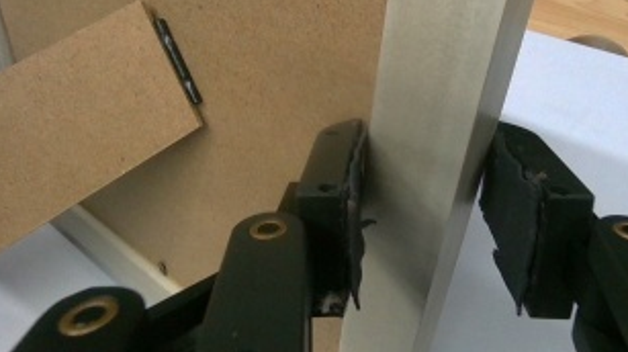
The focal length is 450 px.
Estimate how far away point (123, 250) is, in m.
0.224
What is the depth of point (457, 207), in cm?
9.3
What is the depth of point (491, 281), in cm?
21.4
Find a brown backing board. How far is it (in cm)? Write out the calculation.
Location: (82, 111)
Endpoints: (16, 67), (84, 197)
Apparent size = √((84 − 16)² + (197 − 67)²) = 147 px
Real size ≈ 5.4 cm
Distance from the camera = focal length × real size ÷ apparent size = 450 × 5.4 ÷ 147 = 16.5 cm
